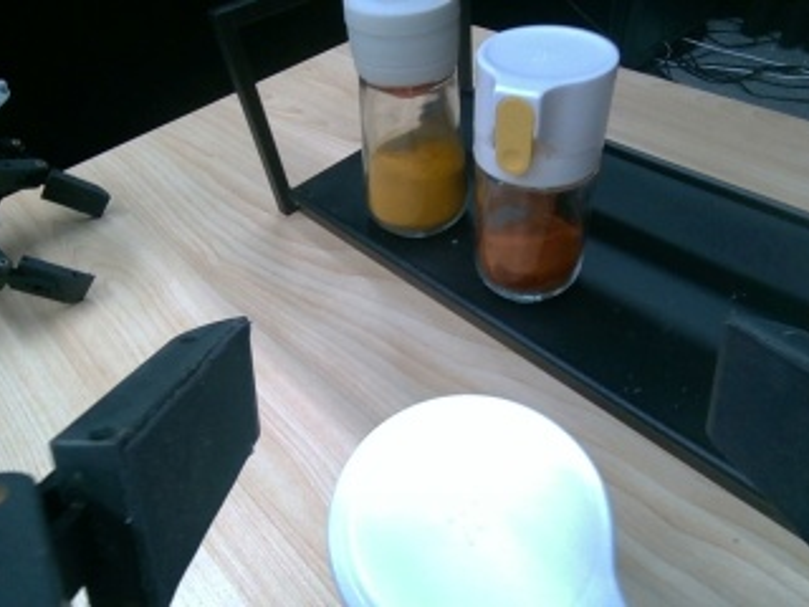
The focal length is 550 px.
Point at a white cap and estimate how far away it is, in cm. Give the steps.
Pixel: (471, 504)
Edge pixels: (332, 500), (608, 500)
Size in the image = 608 − 332 = 276 px
Real size ≈ 5.8 cm
Depth = focal length × real size / size in the image = 550 × 5.8 / 276 = 11.6 cm
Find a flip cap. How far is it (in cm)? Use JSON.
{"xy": [542, 163], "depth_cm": 23.4}
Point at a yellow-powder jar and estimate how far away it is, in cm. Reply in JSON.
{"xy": [408, 115], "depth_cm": 29.1}
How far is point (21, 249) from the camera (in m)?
0.398
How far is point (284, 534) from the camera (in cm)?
24.3
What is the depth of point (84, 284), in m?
0.345
